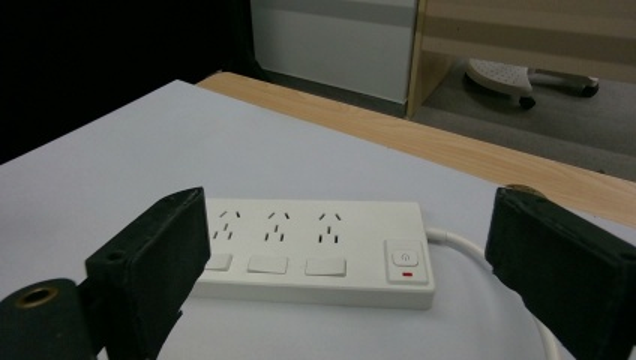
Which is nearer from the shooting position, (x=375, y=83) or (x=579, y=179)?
(x=579, y=179)

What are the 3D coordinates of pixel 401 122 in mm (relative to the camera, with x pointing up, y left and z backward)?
(81, -118, -460)

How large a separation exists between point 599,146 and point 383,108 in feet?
2.90

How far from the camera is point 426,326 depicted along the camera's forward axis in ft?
0.74

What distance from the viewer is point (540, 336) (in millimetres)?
217

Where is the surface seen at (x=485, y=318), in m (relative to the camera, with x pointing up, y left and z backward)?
(-0.098, -0.118, -0.228)

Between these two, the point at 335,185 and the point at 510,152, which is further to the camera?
the point at 510,152

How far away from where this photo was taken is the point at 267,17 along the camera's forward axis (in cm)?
161.8

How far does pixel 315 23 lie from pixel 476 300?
1.51 metres

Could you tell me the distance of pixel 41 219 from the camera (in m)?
0.33

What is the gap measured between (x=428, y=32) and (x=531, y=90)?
63.1cm

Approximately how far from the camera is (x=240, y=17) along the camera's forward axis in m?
1.44

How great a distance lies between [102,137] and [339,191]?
0.34 meters

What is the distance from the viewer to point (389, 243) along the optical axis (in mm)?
250

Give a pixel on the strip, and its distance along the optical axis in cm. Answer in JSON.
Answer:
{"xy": [315, 251], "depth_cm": 25.2}

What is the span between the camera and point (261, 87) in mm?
570

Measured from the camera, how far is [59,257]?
296mm

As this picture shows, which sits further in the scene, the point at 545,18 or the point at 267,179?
the point at 545,18
